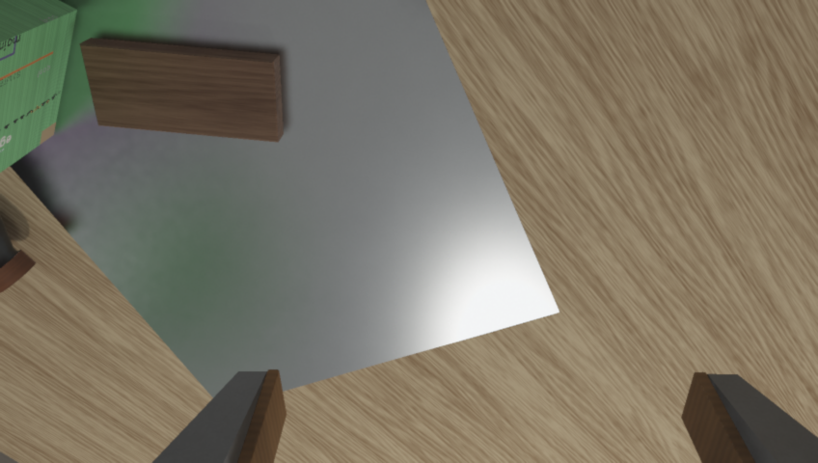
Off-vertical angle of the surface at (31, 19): 0 deg
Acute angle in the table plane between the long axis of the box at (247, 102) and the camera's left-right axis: 4 deg
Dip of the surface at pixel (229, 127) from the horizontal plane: 0 deg
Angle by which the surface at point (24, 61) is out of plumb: 0 deg
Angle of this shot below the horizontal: 57 deg
